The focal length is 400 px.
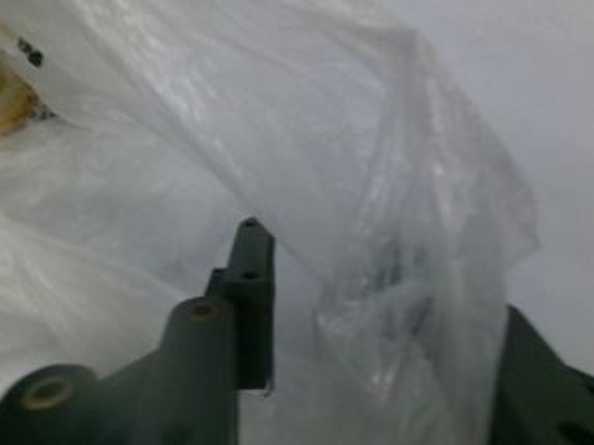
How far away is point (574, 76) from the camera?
166 millimetres

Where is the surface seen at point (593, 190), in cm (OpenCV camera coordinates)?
(10.0, -1.1, 13.9)

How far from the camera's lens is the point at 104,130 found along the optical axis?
0.136m

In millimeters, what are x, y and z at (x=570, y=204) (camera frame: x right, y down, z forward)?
(92, -6, 137)

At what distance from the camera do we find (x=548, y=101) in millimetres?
161

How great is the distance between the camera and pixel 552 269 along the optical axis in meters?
0.126

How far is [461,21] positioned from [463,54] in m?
0.024

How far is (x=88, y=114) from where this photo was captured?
13.8 centimetres

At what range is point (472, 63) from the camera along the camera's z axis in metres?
0.174

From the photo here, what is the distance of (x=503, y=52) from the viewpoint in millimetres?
176

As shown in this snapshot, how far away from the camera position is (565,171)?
0.471 feet

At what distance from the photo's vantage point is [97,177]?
12.2cm

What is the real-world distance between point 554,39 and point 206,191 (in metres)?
0.166

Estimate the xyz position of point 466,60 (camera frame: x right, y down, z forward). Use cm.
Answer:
(7.3, -7.0, 17.5)
